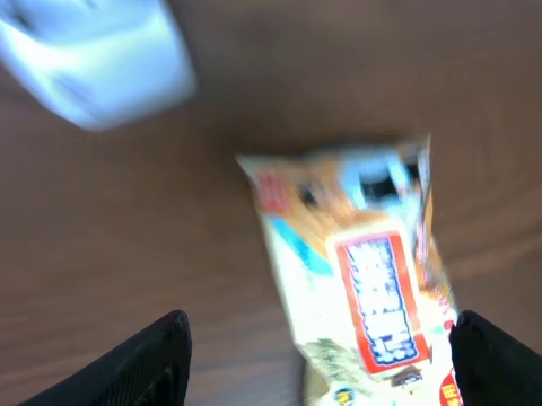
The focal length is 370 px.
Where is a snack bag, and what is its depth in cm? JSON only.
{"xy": [344, 199], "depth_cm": 23.8}
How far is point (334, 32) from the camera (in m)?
0.321
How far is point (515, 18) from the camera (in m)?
0.362
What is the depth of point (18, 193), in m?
0.246
